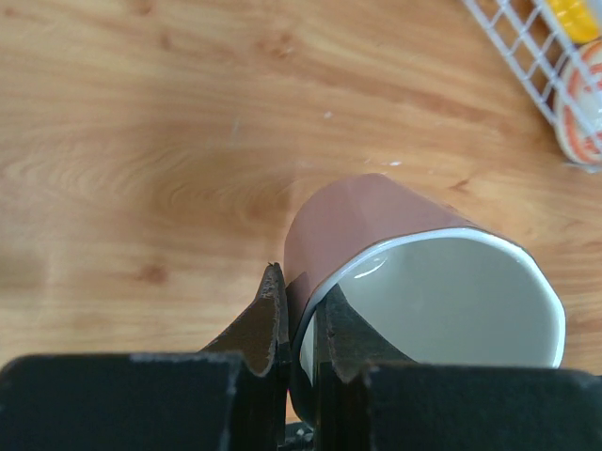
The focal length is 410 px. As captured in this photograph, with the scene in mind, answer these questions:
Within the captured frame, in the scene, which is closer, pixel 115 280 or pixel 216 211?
pixel 115 280

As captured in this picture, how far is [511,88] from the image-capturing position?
36.9 cm

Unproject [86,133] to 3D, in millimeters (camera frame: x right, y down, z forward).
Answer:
(-122, -52, 231)

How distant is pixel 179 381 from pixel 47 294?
24.3 cm

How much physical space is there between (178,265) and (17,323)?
3.63 inches

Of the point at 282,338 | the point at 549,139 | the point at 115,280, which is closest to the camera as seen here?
the point at 282,338

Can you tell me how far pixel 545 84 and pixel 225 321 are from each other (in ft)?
1.197

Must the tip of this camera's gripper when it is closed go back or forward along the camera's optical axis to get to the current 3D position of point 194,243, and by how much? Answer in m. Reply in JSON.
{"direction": "forward", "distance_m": 0.116}

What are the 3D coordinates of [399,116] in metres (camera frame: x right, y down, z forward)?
(0.078, -0.087, 0.320)

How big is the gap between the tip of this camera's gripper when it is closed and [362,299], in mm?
41

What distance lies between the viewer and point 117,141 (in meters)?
0.238

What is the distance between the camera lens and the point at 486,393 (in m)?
0.032

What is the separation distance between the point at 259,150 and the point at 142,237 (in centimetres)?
9.3

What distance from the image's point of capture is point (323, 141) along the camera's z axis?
0.295m

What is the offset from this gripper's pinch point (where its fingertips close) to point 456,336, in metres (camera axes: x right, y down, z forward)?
(0.057, 0.023, 0.002)

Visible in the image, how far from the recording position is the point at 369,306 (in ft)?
0.578

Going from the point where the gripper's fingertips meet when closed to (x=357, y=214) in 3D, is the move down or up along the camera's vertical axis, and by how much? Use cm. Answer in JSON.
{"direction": "up", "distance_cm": 2.2}

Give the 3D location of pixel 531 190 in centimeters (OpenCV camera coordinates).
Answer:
(23.0, -3.5, 39.8)

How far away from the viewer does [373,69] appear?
0.305 meters

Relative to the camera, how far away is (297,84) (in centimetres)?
28.1

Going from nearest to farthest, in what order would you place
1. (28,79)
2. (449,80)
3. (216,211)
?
(28,79)
(216,211)
(449,80)

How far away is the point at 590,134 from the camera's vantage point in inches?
13.70

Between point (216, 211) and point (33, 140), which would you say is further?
point (216, 211)

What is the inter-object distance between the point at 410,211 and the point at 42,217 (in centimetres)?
20.6

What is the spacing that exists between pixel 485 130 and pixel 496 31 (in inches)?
3.37

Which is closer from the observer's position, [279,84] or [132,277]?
[132,277]

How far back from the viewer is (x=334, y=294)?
112 millimetres
